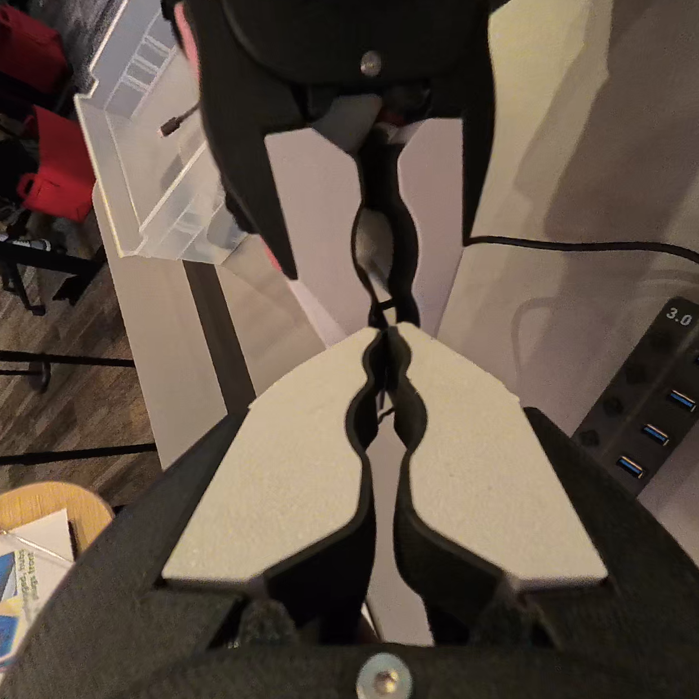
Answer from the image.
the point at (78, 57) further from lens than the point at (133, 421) Yes
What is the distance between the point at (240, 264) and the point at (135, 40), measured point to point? 23.4 centimeters
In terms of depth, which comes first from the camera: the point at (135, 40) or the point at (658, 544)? The point at (658, 544)
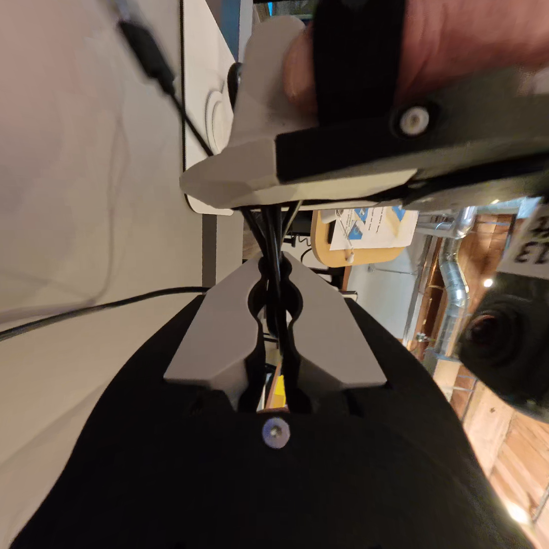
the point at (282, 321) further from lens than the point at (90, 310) No
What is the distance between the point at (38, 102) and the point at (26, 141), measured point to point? 2.3 centimeters
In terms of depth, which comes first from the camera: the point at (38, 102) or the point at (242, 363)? The point at (242, 363)
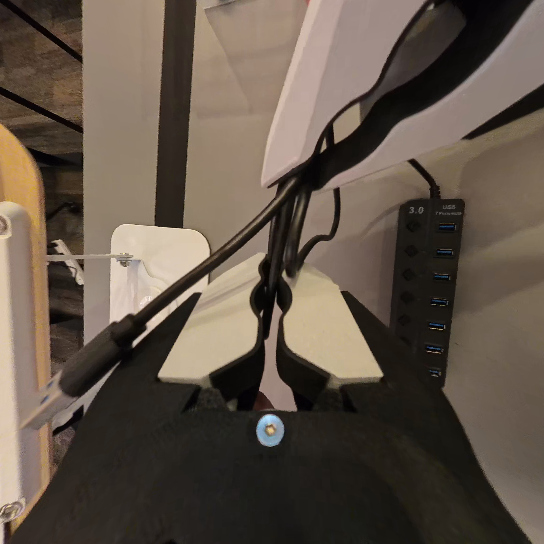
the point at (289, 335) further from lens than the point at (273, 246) No
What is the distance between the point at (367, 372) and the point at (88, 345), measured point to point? 7.9 centimeters
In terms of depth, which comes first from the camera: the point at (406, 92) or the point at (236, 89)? The point at (406, 92)
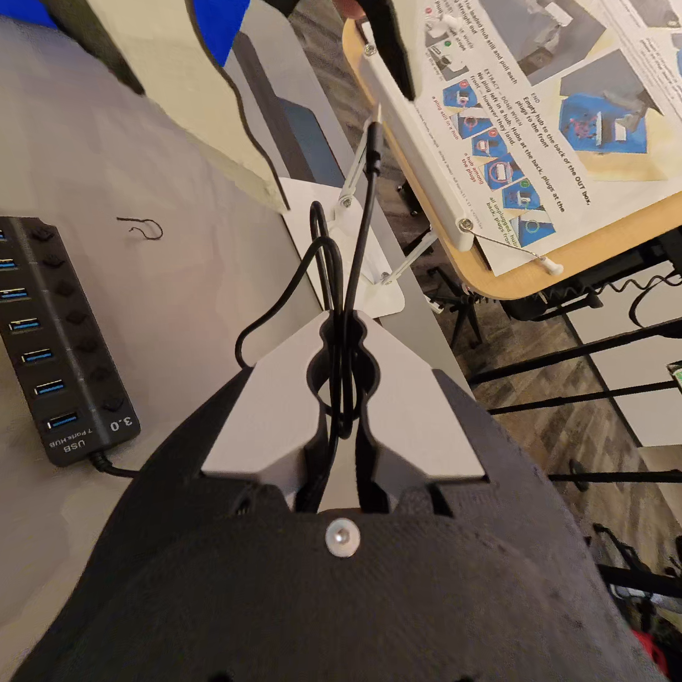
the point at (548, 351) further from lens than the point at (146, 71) Yes
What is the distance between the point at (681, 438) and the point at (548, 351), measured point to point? 188.2 centimeters
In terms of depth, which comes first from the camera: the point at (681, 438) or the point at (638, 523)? The point at (638, 523)
